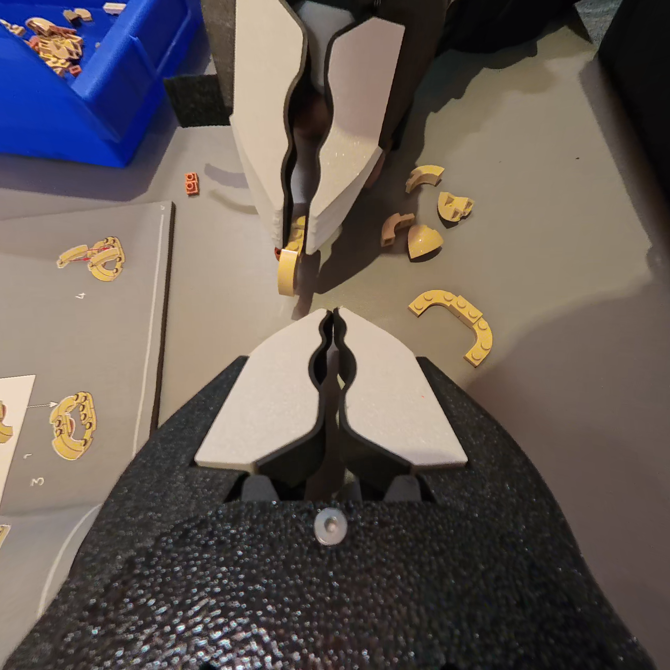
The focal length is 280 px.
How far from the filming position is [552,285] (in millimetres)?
164

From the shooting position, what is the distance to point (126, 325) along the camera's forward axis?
16.3 centimetres

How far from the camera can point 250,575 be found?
0.142ft

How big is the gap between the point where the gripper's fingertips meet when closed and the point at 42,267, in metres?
0.189

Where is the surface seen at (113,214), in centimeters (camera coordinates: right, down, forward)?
(-14.9, -8.1, 18.9)

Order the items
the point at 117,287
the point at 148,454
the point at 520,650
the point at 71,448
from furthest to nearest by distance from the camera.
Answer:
the point at 117,287, the point at 71,448, the point at 148,454, the point at 520,650

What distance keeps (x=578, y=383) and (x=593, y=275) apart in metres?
0.068

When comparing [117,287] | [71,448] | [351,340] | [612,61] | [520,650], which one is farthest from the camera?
[612,61]

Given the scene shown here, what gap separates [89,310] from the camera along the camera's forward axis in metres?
0.166

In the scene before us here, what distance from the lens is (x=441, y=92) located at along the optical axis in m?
0.218

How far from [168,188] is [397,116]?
166mm

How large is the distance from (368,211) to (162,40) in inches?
7.40

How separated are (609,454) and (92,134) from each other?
339 mm

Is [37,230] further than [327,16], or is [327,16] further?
[37,230]

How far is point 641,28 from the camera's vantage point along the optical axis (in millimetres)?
190

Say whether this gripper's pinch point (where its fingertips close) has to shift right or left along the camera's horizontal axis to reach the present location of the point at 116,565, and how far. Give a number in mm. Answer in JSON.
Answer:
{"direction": "left", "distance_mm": 36}

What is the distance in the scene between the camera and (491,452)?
6.6cm

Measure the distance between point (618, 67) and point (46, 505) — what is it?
0.451 metres

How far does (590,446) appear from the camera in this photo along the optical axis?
0.447 ft

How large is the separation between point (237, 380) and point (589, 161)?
0.264 meters

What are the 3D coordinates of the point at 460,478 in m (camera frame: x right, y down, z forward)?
(0.027, 0.031, 0.061)

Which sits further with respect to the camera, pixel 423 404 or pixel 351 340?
pixel 351 340

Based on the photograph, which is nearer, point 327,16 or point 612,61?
point 327,16

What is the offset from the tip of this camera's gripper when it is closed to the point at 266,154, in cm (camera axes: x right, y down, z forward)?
(-2.8, -6.6, -2.3)

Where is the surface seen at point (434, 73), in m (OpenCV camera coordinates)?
(0.080, -0.210, 0.226)

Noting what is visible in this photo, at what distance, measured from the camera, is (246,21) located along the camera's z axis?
0.107 m

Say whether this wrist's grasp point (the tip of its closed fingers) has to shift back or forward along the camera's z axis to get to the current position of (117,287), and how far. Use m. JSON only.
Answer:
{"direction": "forward", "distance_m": 0.028}
